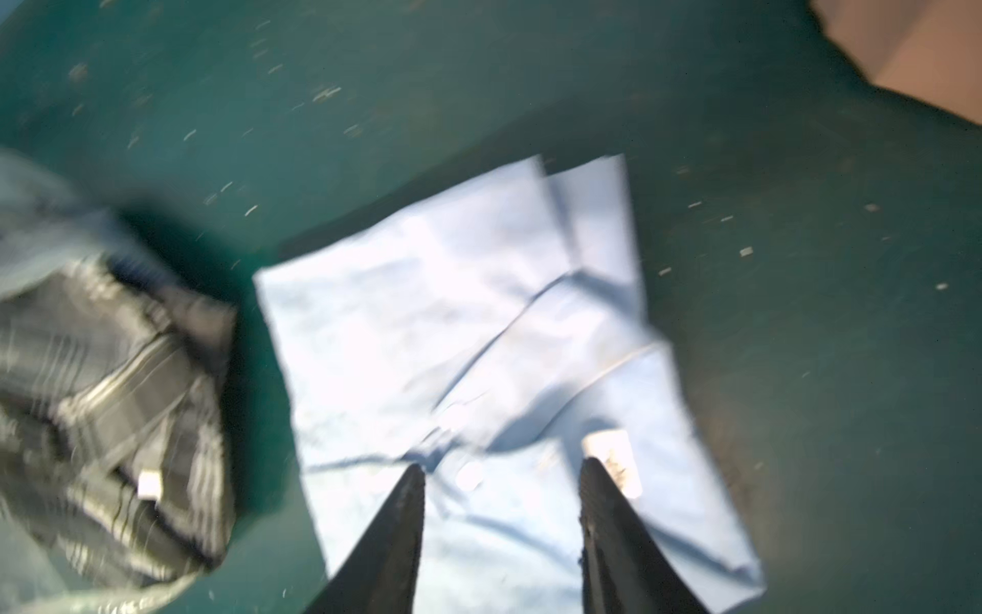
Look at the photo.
1. With pixel x growing to the right, is the gripper's x-coordinate larger or smaller than the white tag @ (x=605, y=444)'s in the camera image?
1) larger
2) smaller
2
2. In normalised coordinates running from -1 at the right edge to +1 at the left edge, is the dark plaid cloth @ (x=114, y=354)'s horizontal coordinate negative or positive?
1) positive
2) negative
1
